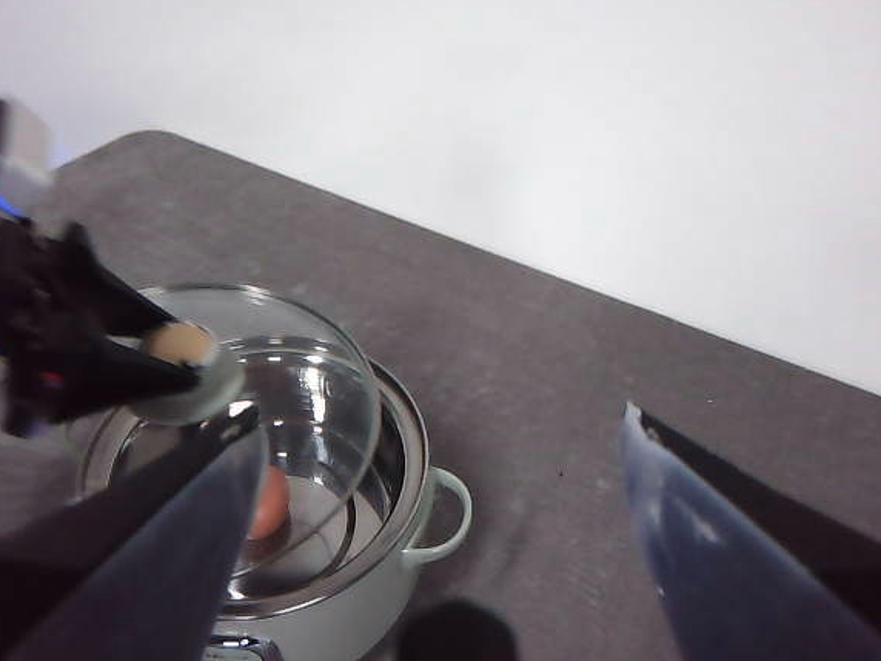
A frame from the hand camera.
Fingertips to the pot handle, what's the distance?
36.2 centimeters.
